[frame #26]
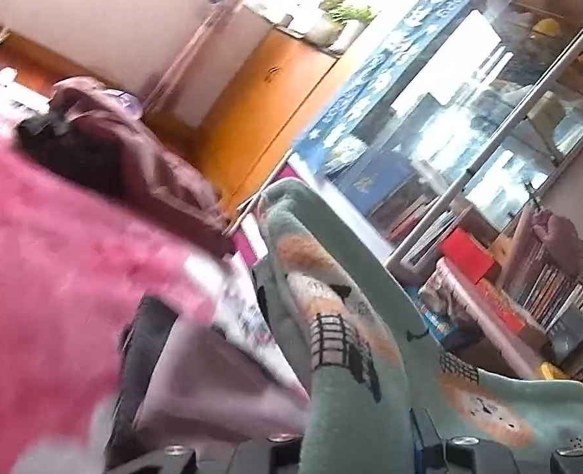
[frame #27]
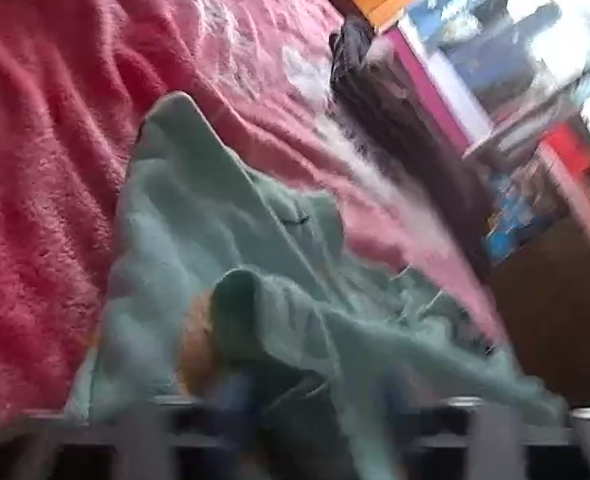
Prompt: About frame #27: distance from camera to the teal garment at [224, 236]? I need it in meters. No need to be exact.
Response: It's roughly 0.21 meters from the lens.

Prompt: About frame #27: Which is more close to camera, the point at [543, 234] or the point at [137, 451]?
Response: The point at [137, 451] is closer.

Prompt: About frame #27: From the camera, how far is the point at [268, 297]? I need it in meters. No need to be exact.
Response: About 0.16 meters.

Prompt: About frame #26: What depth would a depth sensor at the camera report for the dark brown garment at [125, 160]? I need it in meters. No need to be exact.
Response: I'd say 0.70 meters.

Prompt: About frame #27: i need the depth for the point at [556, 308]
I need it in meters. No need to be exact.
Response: Its depth is about 1.09 meters.

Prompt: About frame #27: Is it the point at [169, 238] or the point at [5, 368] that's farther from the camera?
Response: I'd go with the point at [169, 238].

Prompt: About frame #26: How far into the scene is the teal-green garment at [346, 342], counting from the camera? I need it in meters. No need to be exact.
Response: 0.13 meters, roughly.

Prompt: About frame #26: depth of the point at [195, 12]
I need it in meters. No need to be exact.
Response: Close to 2.91 meters.

